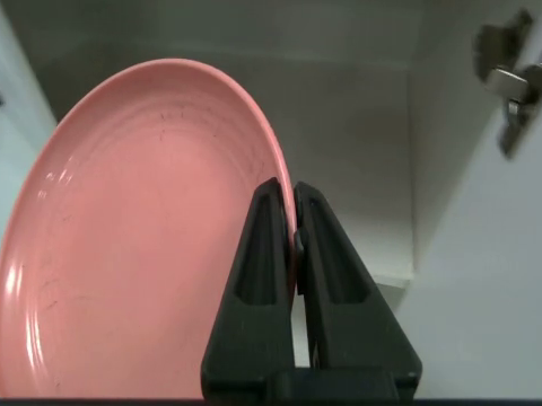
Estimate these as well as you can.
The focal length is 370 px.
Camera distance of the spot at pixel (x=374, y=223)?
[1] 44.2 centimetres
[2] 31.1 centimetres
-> 1
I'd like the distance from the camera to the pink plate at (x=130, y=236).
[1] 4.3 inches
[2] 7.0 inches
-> 2
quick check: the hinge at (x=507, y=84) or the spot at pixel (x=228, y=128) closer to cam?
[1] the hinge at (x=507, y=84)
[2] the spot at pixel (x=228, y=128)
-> 2
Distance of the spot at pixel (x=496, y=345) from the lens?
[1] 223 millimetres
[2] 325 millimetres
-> 1
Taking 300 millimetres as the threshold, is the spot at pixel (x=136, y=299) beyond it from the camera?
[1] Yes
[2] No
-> 2
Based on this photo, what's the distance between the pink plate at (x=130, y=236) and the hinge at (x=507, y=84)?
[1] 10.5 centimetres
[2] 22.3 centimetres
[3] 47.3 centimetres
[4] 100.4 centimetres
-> 2
